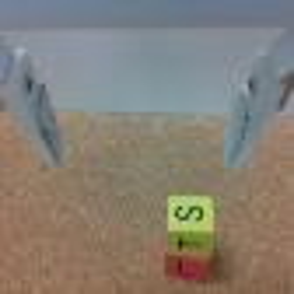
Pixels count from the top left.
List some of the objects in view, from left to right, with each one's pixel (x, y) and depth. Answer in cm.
- red letter block: [183, 267]; 30.3 cm
- yellow letter block: [190, 218]; 27.9 cm

